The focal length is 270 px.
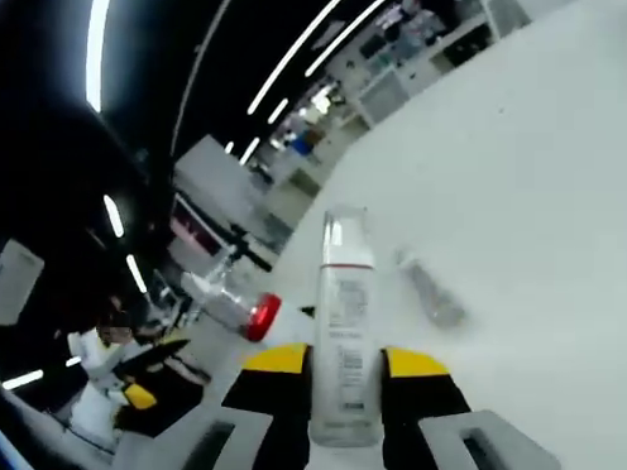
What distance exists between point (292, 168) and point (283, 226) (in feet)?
4.400

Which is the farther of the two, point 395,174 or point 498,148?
point 395,174

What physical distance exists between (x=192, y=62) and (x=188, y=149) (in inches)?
81.98

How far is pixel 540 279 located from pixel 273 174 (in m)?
3.933

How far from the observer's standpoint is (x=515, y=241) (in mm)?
187

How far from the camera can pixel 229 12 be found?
2266mm

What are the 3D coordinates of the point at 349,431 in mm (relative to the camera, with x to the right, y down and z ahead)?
(10, 73, 79)

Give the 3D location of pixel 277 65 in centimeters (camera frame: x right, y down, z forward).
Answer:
(-75.5, -307.4, 415.9)

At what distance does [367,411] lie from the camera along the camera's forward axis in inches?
3.25

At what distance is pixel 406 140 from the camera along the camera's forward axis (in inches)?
24.37

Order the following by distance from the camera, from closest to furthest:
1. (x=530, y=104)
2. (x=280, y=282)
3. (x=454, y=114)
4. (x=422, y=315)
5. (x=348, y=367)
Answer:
(x=348, y=367) < (x=422, y=315) < (x=530, y=104) < (x=454, y=114) < (x=280, y=282)

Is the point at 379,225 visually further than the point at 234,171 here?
No

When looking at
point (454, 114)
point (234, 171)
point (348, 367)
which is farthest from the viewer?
point (234, 171)

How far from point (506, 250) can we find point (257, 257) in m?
0.913

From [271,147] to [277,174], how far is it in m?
1.379

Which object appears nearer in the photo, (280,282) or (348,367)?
(348,367)

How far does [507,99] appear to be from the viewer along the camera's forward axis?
32.9cm

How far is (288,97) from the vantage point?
4568mm

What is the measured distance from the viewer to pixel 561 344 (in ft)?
0.335

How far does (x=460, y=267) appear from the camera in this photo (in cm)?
22.8

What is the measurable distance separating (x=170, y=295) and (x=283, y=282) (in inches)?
46.87

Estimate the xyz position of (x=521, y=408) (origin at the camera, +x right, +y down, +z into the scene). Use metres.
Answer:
(0.121, 0.111, 0.100)

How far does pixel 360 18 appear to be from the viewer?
3.614 meters
